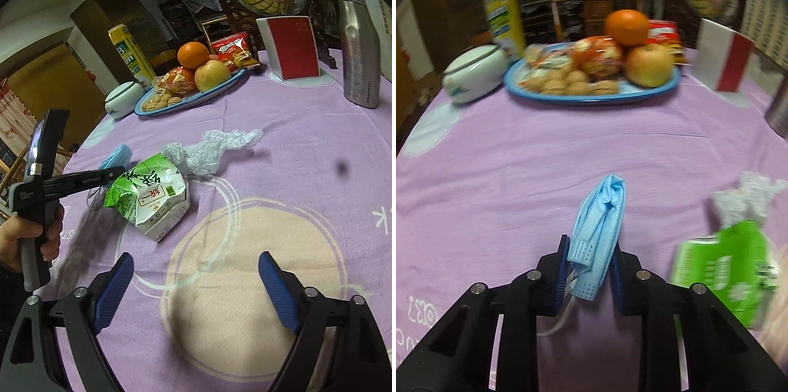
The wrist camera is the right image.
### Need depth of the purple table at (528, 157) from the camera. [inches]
7.2 inches

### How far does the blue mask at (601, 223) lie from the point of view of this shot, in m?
0.103 metres

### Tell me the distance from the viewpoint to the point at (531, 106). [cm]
22.9 centimetres

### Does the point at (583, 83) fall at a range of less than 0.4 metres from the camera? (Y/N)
Y

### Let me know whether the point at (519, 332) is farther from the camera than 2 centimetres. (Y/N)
Y

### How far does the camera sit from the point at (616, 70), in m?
0.236 metres

